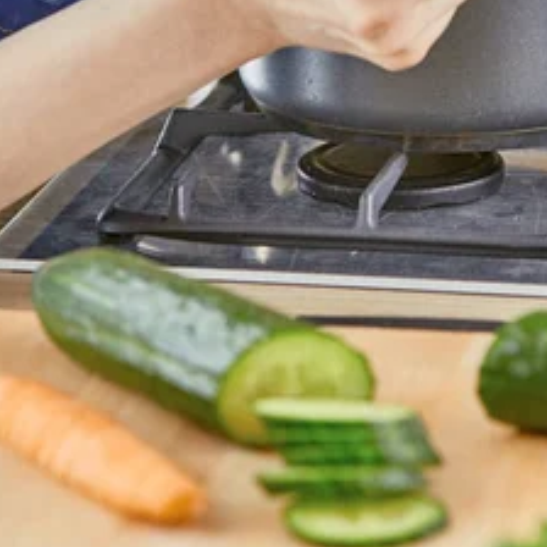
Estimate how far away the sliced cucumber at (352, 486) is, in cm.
112.0
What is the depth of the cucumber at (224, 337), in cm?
118.3
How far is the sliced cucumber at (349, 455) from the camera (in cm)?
112.6
